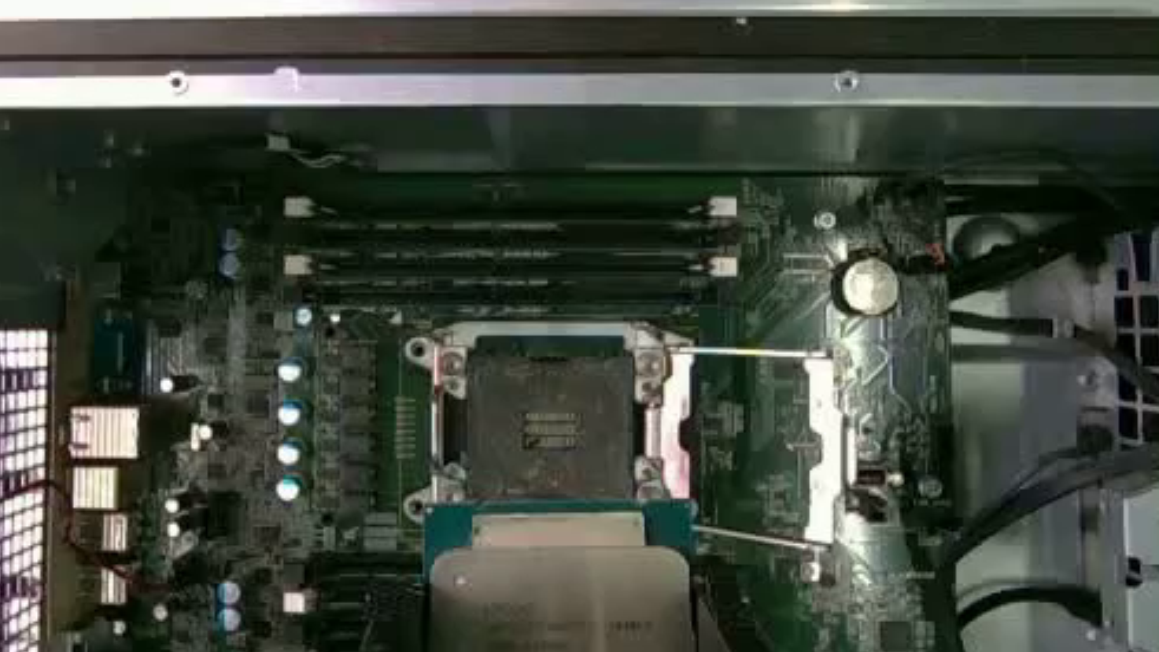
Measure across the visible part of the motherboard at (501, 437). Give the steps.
Physical size ≈ 30.0 cm
Edge pixels: (74, 435), (950, 441)
Size in pixels = √((950 - 74)² + (441 - 435)²) = 876 px
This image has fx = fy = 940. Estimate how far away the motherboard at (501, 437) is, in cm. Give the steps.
Depth = focal length × physical size / size in pixels = 940 × 30.0 / 876 = 32.2 cm
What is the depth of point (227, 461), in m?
0.336
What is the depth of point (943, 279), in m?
0.336
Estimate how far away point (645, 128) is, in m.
0.268
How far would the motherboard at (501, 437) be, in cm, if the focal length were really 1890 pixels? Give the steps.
Depth = focal length × physical size / size in pixels = 1890 × 30.0 / 876 = 64.7 cm
